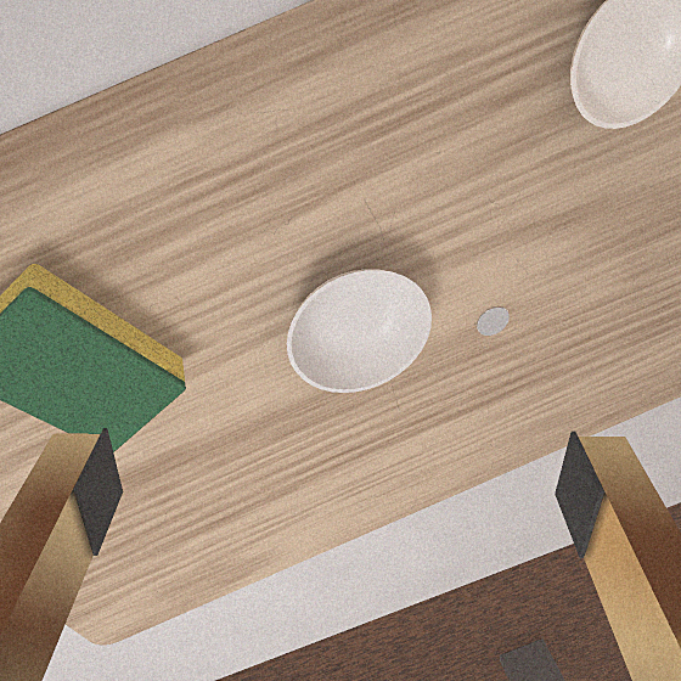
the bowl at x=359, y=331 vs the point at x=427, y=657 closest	the bowl at x=359, y=331
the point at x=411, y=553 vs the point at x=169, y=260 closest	the point at x=169, y=260
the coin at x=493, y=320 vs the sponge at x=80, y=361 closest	the sponge
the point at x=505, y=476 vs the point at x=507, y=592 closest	the point at x=505, y=476
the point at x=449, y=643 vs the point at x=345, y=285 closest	the point at x=345, y=285
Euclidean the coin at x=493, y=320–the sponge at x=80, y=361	284 mm
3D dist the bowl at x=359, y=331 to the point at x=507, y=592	2363 mm
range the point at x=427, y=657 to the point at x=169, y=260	2692 mm
